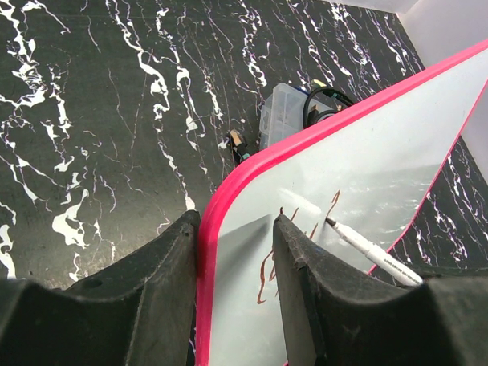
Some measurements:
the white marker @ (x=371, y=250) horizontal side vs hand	Right.
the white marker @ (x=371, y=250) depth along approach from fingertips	2.6 cm.
